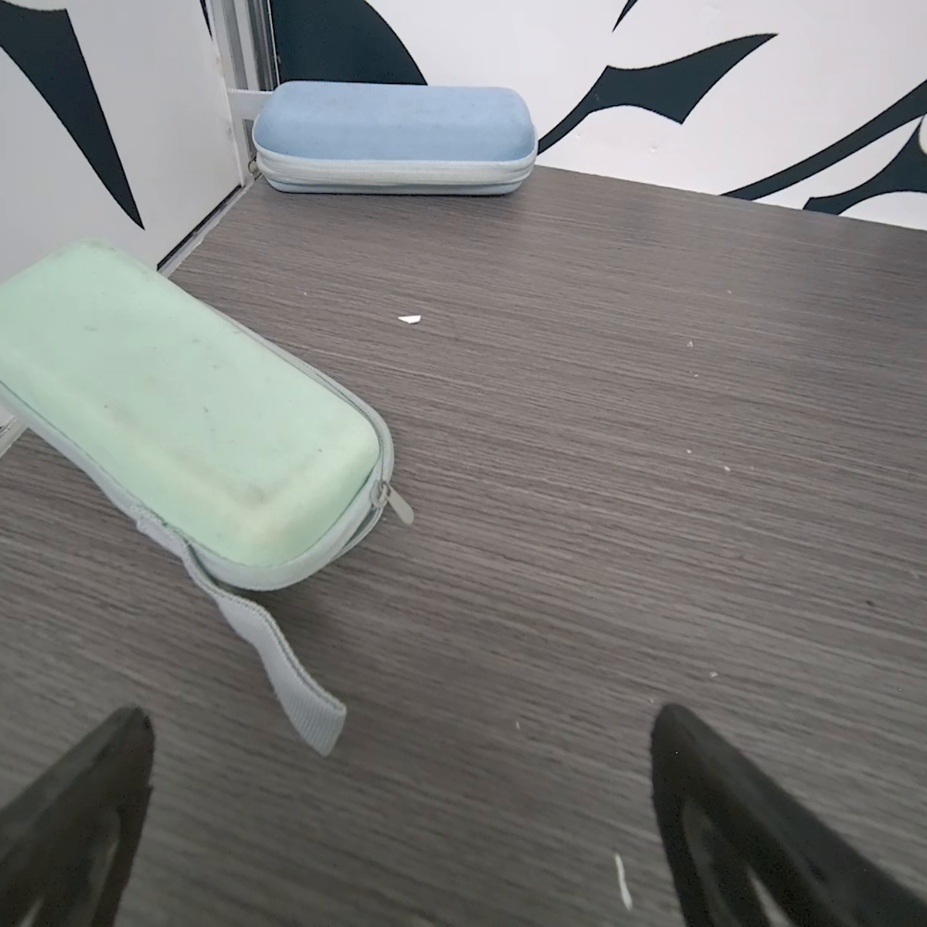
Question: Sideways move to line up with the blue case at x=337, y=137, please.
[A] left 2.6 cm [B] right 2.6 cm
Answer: [A] left 2.6 cm

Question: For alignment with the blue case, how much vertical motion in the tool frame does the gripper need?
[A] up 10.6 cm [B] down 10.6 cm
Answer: [A] up 10.6 cm

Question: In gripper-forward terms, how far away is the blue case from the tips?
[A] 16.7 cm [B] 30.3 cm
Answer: [B] 30.3 cm

